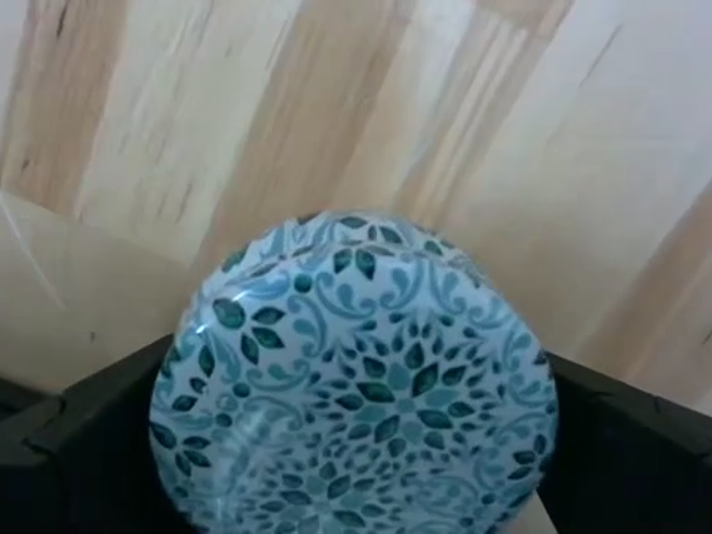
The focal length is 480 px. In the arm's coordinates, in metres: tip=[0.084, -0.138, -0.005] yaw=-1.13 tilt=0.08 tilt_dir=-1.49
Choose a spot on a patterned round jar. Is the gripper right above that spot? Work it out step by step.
Patterned round jar: at (355, 389)
Where the gripper would land: (342, 355)
Offset right in the image: about -0.004 m
Offset up in the image: about 0.017 m, ignoring height (the point only appears below the landing spot because of the viewpoint)
Image right, in the arm's axes = (cos(yaw), sin(yaw)) = (cos(-1.13), sin(-1.13)) = (0.427, -0.904)
Image up, in the arm's axes = (-sin(yaw), cos(yaw)) = (0.904, 0.427)
Move = offset right * image right + offset up * image up = -0.004 * (0.427, -0.904) + 0.017 * (0.904, 0.427) = (0.014, 0.011) m
Goal = tip + move = (0.084, -0.138) + (0.014, 0.011) = (0.098, -0.127) m
Length of the move = sqrt(0.014^2 + 0.011^2) = 0.018 m
Lined up (within 0.02 m)? 0.018 < 0.02, so yes
